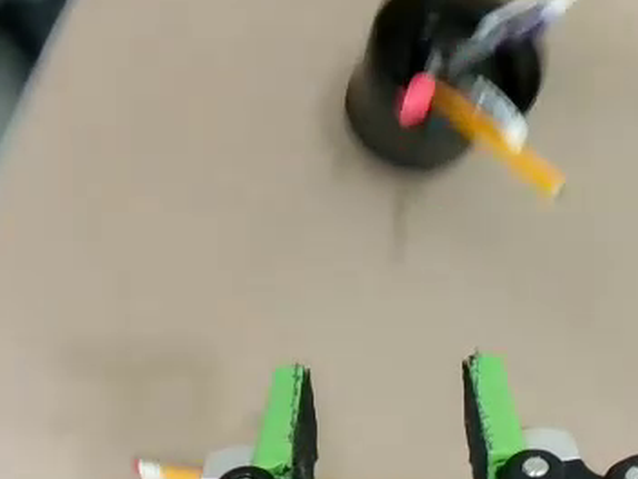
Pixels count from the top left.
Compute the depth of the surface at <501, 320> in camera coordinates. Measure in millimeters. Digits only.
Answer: 368
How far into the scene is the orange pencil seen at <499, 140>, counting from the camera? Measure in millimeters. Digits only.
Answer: 257
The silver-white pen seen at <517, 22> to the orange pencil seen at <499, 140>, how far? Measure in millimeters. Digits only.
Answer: 64
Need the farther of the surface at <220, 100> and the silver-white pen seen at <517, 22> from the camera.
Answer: surface at <220, 100>
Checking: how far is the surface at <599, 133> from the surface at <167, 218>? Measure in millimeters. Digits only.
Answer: 267
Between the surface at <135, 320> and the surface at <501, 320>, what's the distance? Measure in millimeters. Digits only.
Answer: 206
